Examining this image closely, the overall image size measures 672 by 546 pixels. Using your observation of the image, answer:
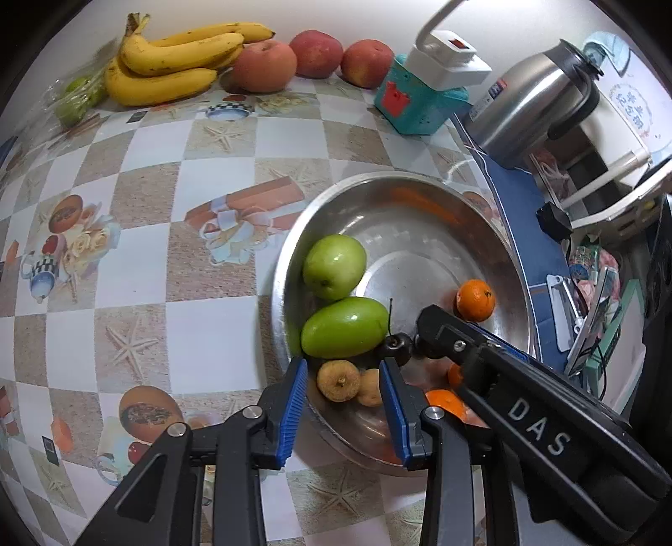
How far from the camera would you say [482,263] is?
0.756 feet

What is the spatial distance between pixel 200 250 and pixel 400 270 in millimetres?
156

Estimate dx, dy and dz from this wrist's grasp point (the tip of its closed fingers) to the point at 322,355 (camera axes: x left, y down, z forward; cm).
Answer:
(1.0, 0.1, 2.1)

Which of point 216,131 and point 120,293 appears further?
point 216,131

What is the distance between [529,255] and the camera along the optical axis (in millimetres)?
284

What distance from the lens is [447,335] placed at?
0.383ft

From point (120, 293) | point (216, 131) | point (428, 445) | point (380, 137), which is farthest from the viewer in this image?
point (380, 137)

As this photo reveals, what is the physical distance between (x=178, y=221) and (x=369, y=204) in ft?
0.496

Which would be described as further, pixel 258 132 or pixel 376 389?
pixel 258 132

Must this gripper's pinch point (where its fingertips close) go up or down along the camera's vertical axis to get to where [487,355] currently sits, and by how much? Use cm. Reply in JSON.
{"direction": "up", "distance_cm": 1.7}

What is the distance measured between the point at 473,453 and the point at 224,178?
23.2cm

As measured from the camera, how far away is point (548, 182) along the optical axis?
384 millimetres

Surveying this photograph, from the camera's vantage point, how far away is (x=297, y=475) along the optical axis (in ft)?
0.474

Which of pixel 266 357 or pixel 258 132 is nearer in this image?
pixel 266 357

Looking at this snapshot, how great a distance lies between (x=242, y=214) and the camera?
17.8cm

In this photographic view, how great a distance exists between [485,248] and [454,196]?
6.1 cm

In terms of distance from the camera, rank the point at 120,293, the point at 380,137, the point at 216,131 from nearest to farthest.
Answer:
1. the point at 120,293
2. the point at 216,131
3. the point at 380,137

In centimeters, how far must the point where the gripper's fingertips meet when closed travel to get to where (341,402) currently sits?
4.8

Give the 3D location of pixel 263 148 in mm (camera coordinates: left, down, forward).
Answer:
(68, -132, 198)

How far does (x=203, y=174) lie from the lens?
0.574 ft

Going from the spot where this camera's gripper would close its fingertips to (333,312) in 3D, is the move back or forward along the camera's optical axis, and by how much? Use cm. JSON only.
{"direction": "forward", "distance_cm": 2.0}

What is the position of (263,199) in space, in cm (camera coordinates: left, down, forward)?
(6.0, -7.5, 18.6)

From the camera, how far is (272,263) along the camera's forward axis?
178 millimetres

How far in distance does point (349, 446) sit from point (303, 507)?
0.239 ft

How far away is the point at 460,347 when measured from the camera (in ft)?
0.347

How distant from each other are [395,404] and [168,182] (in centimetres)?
22.3

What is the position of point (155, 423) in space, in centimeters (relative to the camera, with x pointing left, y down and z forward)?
(12.4, 8.5, 12.5)
